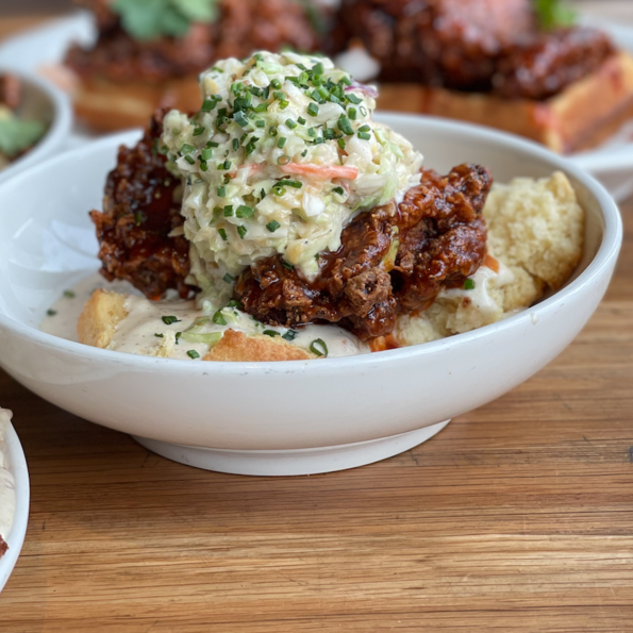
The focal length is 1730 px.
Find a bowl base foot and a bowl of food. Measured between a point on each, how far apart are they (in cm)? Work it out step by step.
Bowl base foot: at (292, 459), depth ≈ 50.4 cm
Bowl of food: at (283, 270), depth ≈ 50.4 cm
Gap across the image ≈ 5.5 cm
Depth gap = 50.4 - 50.4 = 0.0 cm
Distance = sqrt(gap across the image^2 + depth gap^2) = sqrt(5.5^2 + 0.0^2) = 5.5 cm
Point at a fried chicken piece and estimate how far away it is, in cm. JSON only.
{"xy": [199, 38], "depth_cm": 77.0}
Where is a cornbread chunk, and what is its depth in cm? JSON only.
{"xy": [517, 255], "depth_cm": 53.7}
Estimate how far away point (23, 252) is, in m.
0.576
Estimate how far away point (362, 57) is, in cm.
77.1
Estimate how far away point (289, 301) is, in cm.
49.7
